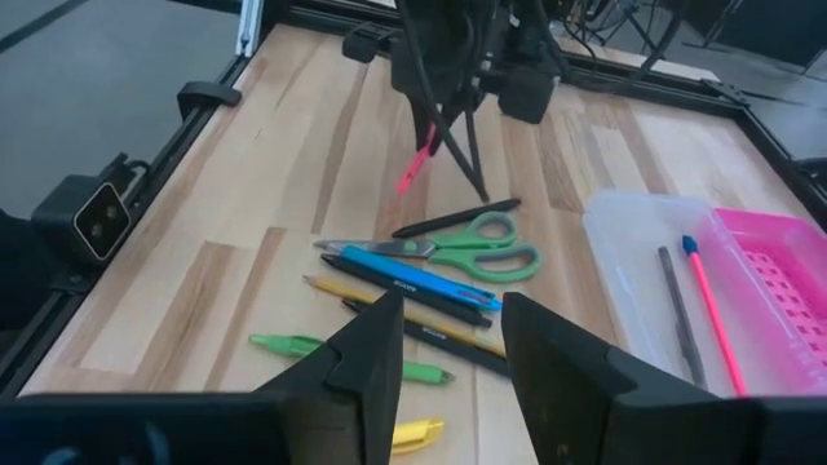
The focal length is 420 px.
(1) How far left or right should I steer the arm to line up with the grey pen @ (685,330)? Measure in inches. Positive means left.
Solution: -8.6
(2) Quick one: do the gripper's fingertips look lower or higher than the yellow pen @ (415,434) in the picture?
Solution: higher
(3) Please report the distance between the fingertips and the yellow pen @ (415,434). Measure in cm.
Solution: 18.1
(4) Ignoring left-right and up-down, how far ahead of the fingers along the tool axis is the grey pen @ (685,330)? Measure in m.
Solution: 0.206
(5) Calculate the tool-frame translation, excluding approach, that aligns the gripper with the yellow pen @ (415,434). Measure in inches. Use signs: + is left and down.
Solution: (0.4, 5.9)
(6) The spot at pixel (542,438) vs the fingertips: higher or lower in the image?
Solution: lower
